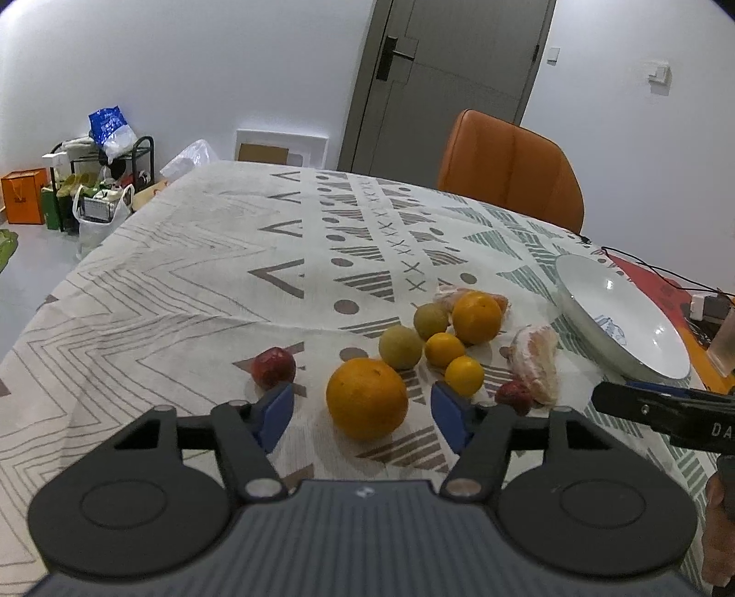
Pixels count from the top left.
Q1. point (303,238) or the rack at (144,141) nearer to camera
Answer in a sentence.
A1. Looking at point (303,238) and the rack at (144,141), the camera sits closer to point (303,238).

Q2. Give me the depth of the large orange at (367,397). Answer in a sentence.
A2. The large orange at (367,397) has a depth from the camera of 15.5 centimetres.

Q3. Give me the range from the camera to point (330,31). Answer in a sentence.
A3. The distance from the camera to point (330,31) is 119.5 centimetres.

